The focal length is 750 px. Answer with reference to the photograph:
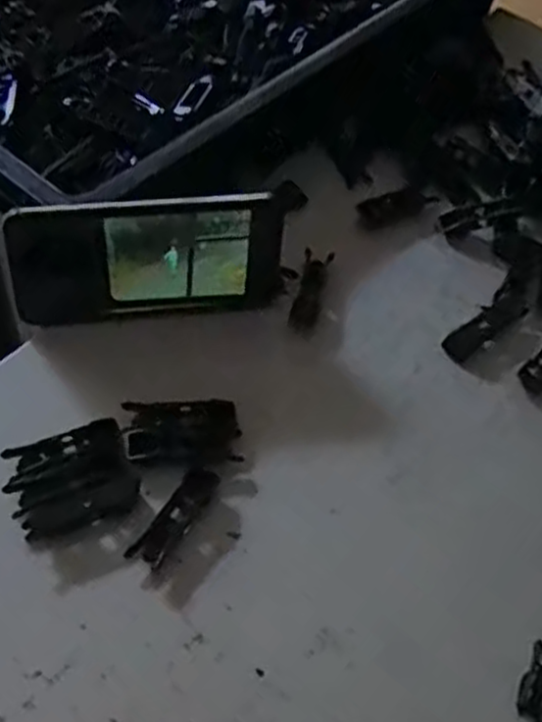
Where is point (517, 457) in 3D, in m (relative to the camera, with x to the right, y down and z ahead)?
(0.146, 0.058, 0.464)

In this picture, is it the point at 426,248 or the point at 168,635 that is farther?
the point at 426,248

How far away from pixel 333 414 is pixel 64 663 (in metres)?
0.21

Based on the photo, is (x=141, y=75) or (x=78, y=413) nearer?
(x=78, y=413)

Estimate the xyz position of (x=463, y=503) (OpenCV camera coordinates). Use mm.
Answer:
(110, 83, 442)

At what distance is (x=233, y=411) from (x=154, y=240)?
0.12m

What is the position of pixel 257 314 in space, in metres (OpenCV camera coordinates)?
(-0.010, -0.030, 0.506)

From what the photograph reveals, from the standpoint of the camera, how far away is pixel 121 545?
0.40 meters

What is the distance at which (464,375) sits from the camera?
500 millimetres

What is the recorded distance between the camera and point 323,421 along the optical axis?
46.1 centimetres

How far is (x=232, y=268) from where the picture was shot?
0.49 m

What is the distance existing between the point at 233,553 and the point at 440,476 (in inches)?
5.15

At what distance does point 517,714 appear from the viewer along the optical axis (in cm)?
38.0

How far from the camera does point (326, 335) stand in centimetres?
50.4

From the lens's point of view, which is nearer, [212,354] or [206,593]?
[206,593]

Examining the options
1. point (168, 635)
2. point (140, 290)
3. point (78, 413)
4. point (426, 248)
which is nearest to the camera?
point (168, 635)

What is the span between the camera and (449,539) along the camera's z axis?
0.43 m

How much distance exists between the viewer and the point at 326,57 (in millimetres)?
575

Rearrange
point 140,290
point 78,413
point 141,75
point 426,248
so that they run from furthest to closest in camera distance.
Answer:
point 141,75 > point 426,248 > point 140,290 > point 78,413

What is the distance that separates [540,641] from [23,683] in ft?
0.88

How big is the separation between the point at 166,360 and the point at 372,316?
0.481 ft

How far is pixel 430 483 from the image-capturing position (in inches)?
17.53

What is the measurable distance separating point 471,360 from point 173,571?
24.4 cm
